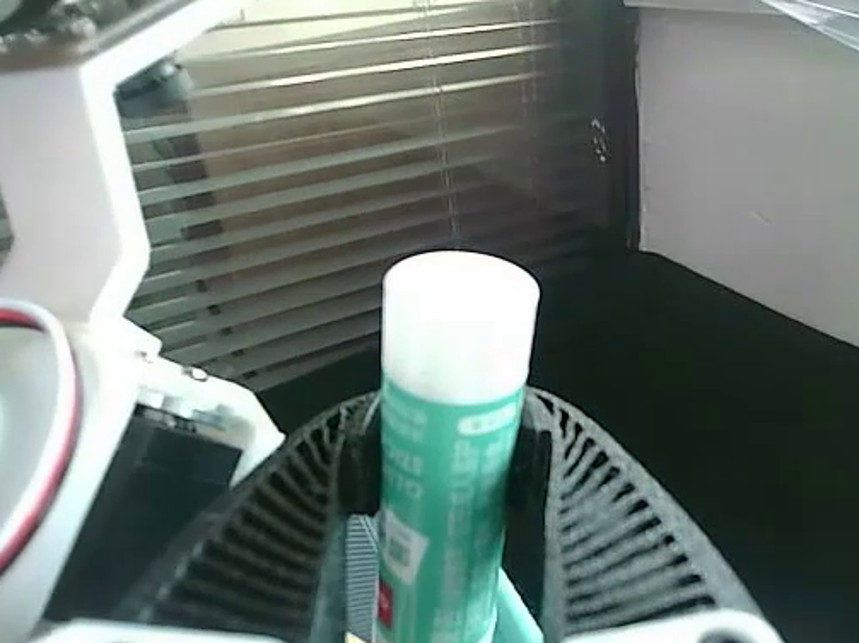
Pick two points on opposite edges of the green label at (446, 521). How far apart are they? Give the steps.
True size ≈ 2.0 cm
Endpoints: (380, 517), (503, 525)
Size in pixels = √((503 − 380)² + (525 − 517)²) = 123 px
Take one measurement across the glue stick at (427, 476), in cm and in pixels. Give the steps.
True size ≈ 2.0 cm
Endpoints: (383, 475), (506, 479)
Size in pixels = √((506 − 383)² + (479 − 475)²) = 123 px
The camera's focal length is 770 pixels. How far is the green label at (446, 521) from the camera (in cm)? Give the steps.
Depth = focal length × true size ÷ size in pixels = 770 × 2.0 ÷ 123 = 12.5 cm
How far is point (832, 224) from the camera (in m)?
0.595
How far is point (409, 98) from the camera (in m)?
0.695
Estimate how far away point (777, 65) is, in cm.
59.1
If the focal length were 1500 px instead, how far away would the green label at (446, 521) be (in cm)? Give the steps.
Depth = focal length × true size ÷ size in pixels = 1500 × 2.0 ÷ 123 = 24.4 cm
